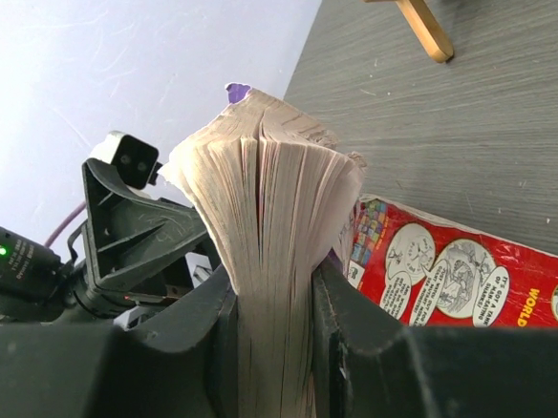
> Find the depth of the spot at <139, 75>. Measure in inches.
approximately 27.0 in
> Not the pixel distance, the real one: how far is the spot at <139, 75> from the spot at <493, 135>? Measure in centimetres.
approximately 56.9 cm
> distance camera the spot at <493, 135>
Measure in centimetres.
approximately 30.9 cm
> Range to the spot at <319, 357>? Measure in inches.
approximately 3.8 in
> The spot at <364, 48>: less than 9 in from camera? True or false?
false
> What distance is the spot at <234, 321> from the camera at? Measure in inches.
approximately 3.9 in
